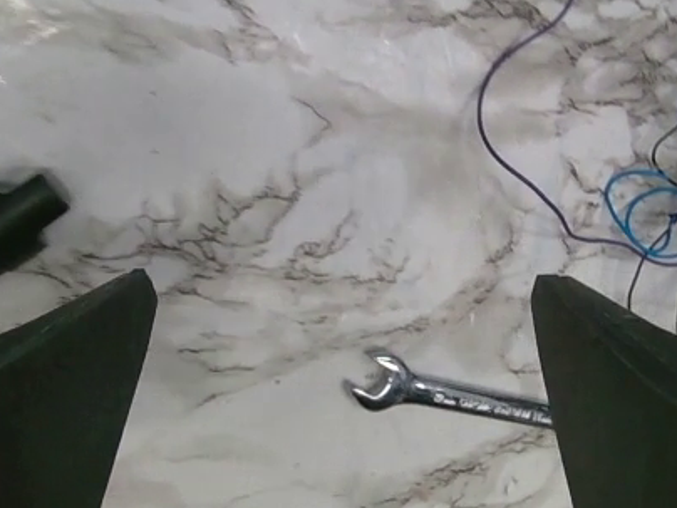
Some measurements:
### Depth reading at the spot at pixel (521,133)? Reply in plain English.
It's roughly 0.275 metres from the lens.

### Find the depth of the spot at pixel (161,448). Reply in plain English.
0.248 metres.

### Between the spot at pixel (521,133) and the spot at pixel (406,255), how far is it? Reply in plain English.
Roughly 0.073 metres in a straight line.

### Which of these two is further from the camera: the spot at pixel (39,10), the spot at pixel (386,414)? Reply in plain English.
the spot at pixel (386,414)

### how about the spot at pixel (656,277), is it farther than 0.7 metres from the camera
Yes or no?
no

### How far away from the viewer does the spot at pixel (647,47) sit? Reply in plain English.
Roughly 0.290 metres from the viewpoint.

